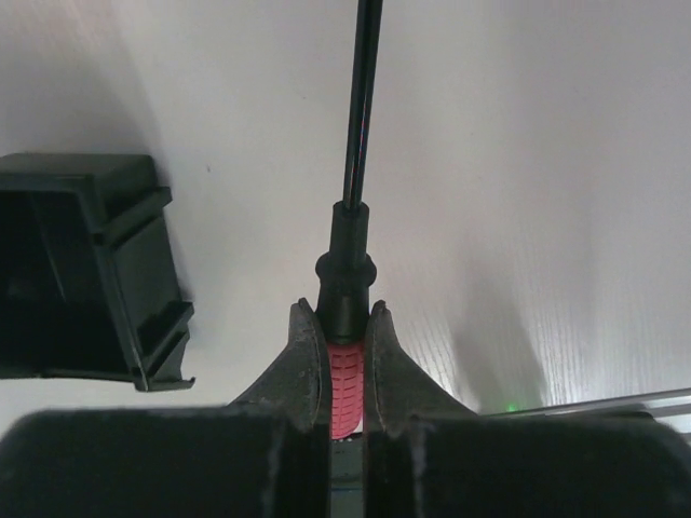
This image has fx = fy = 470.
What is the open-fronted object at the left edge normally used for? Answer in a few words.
Holding or storing small items
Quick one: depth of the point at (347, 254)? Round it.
5 inches
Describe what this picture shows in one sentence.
Two dark gripper fingers hold a red and black item with a thin black shaft or cable above a pale surface, with an open black bin to the left.
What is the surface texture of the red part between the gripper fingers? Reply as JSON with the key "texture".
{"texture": "bumpy, with rows of small raised marks"}
